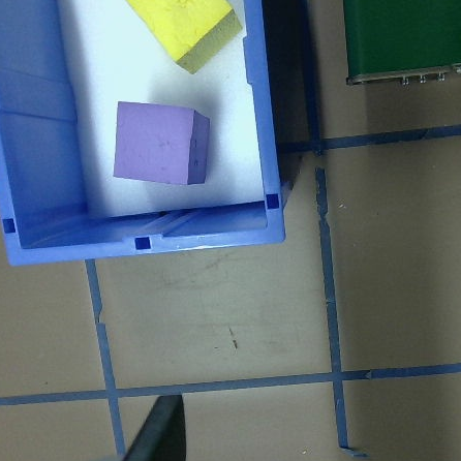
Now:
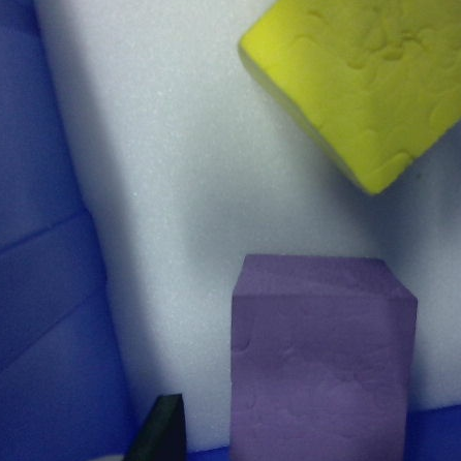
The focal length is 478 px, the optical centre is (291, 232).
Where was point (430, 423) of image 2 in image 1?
[233, 208]
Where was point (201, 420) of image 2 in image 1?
[117, 196]
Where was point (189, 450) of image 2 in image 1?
[110, 214]
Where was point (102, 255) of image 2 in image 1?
[75, 106]
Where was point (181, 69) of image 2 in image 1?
[117, 19]
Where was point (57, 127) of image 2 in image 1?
[59, 42]
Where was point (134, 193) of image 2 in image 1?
[92, 76]
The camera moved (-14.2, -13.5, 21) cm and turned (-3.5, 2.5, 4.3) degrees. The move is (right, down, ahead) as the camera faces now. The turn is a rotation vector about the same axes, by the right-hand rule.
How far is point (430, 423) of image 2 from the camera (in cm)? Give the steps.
Match in image 1: (233, 208)
Lens distortion: small
Corrected for the turn = (233, 208) rotated by (3.5, -2.5, -4.3) degrees = (209, 184)
Disparity in y = 184 - 423 = -239 px
Pixels from centre = 184 - 232 = -48 px
Depth = (focal length * move down - pixels from centre * move ahead) / disparity = (478 * (-13.5) - (-48) * 21) / (-239) = (-6453 - (-1008)) / (-239) = -5445 / (-239) = 22.8 cm
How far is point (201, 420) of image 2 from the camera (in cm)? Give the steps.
Match in image 1: (117, 196)
Lens distortion: small
Corrected for the turn = (117, 196) rotated by (3.5, -2.5, -4.3) degrees = (89, 180)
Disparity in y = 180 - 420 = -240 px
Pixels from centre = 180 - 232 = -52 px
Depth = (focal length * move down - pixels from centre * move ahead) / disparity = (478 * (-13.5) - (-52) * 21) / (-240) = (-6453 - (-1092)) / (-240) = -5361 / (-240) = 22.3 cm
